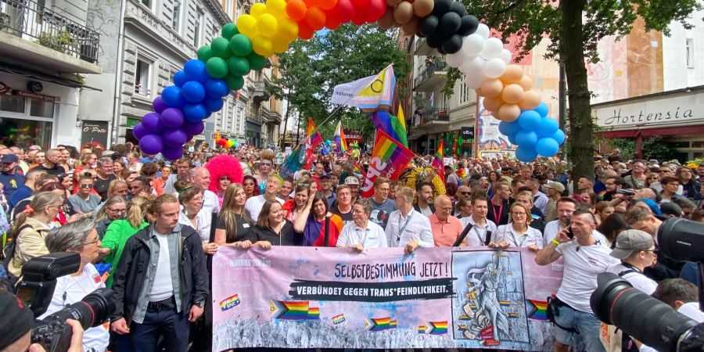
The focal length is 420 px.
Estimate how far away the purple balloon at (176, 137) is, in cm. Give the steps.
Endpoints: (162, 138), (187, 138)
Actual span ≈ 37.8 cm
Span in the image = 187 − 162 = 25 px
Depth = focal length × actual span ÷ span in the image = 420 × 37.8 ÷ 25 = 635.0 cm
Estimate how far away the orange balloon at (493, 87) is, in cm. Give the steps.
Endpoints: (480, 88), (502, 88)
Actual span ≈ 32.6 cm
Span in the image = 502 − 480 = 22 px
Depth = focal length × actual span ÷ span in the image = 420 × 32.6 ÷ 22 = 622.4 cm
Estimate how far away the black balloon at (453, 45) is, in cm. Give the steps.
Endpoints: (441, 44), (462, 44)
Actual span ≈ 29.4 cm
Span in the image = 462 − 441 = 21 px
Depth = focal length × actual span ÷ span in the image = 420 × 29.4 ÷ 21 = 588.0 cm
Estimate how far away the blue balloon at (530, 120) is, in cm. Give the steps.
Endpoints: (517, 120), (540, 120)
Actual span ≈ 32.9 cm
Span in the image = 540 − 517 = 23 px
Depth = focal length × actual span ÷ span in the image = 420 × 32.9 ÷ 23 = 600.8 cm
